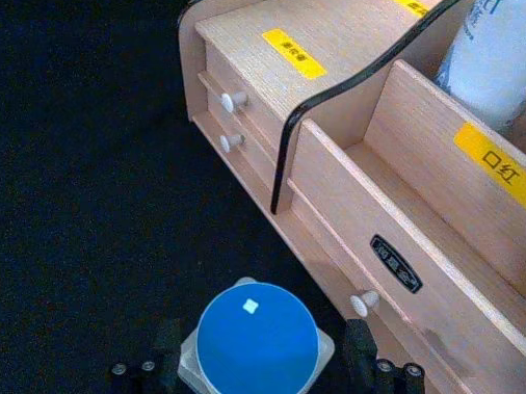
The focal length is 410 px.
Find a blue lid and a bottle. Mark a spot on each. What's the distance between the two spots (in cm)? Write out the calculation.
Blue lid: pixel (257, 332), depth ≈ 17.7 cm
Bottle: pixel (518, 33), depth ≈ 16.2 cm
Difference across the image ≈ 16.2 cm
Depth difference = 17.7 − 16.2 = 1.5 cm
Total distance = √(difference across the image² + depth difference²) = √(16.2² + 1.5²) = 16.3 cm
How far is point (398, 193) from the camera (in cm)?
23.4
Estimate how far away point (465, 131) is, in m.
0.189
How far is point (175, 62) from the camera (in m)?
0.360
